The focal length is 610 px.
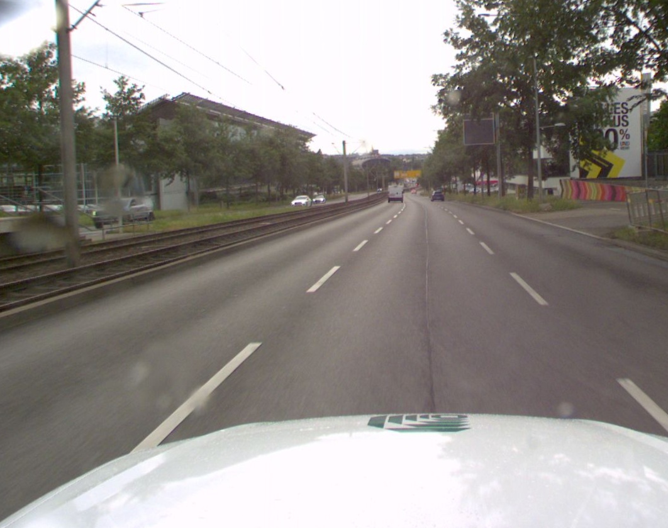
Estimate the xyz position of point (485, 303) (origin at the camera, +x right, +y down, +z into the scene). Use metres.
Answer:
(2.02, 0.50, 7.90)

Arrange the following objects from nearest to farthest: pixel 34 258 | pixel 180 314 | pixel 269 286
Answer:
pixel 180 314 < pixel 269 286 < pixel 34 258

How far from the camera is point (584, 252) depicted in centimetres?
1322

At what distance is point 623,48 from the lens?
14.6 metres

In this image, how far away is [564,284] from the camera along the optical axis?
9073mm

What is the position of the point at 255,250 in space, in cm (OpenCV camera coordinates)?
(-183, -37, 1568)

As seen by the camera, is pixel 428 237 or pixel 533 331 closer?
pixel 533 331

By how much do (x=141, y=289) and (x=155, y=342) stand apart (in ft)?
11.3

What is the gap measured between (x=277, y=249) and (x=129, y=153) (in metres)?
38.1

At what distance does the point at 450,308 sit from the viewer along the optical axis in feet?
24.9

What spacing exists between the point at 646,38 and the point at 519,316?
44.4ft

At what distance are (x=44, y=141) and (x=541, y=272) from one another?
33.5m

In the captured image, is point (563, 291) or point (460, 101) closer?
point (563, 291)

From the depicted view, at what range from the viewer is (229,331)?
6.92m

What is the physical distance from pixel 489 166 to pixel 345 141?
20.4m

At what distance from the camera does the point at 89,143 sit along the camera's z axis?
148 feet

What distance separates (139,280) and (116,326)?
3289 millimetres

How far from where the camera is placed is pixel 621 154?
44216 mm

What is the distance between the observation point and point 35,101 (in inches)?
1570

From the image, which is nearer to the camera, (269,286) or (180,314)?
(180,314)

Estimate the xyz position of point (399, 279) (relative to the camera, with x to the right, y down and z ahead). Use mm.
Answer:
(1131, 237, 10033)

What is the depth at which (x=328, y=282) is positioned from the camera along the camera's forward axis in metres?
10.0

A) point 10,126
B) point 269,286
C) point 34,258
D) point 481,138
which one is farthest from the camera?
point 481,138
